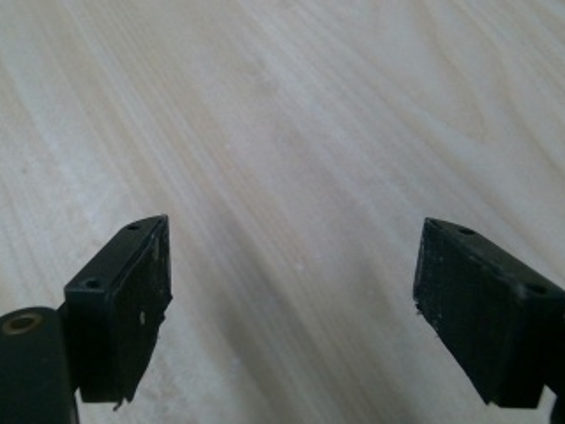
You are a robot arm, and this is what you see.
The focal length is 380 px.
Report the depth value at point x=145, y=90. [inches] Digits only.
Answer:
5.6
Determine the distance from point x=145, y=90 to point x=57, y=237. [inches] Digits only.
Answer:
2.5
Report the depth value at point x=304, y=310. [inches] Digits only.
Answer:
4.9
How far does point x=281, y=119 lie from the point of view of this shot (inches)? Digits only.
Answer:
5.5
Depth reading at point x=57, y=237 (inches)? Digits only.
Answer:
5.1
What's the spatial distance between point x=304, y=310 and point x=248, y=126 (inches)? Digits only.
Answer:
2.6
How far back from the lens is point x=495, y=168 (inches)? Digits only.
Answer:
5.3
